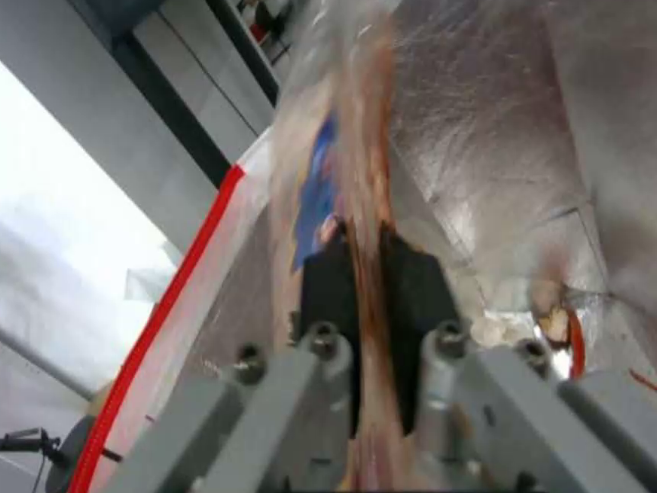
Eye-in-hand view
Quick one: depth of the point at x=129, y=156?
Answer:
75.4 centimeters.
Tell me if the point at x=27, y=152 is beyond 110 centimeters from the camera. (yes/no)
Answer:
No.
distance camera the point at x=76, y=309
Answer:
89.5 centimeters.
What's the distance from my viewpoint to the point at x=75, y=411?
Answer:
106.0 centimeters.
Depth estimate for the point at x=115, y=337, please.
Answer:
94.4 centimeters.
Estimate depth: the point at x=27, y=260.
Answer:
82.0 centimeters.
